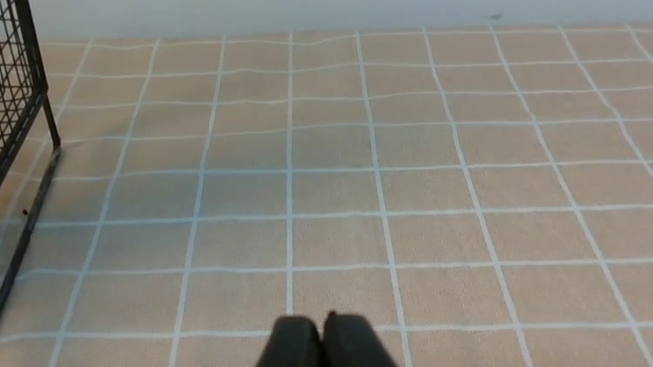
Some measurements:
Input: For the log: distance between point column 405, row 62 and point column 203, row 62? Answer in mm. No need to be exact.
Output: 145 mm
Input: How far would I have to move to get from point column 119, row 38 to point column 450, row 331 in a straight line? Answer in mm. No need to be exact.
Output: 377 mm
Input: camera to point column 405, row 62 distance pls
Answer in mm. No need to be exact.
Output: 560 mm
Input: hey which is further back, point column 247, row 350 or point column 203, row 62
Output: point column 203, row 62
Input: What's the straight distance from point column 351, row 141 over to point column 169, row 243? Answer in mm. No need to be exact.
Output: 135 mm
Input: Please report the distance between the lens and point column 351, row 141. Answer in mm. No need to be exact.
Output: 475 mm
